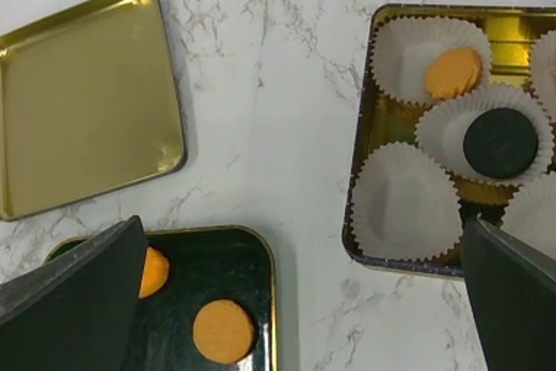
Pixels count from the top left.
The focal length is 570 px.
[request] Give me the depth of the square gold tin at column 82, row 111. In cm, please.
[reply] 47.7
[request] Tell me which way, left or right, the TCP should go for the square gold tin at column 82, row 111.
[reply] left
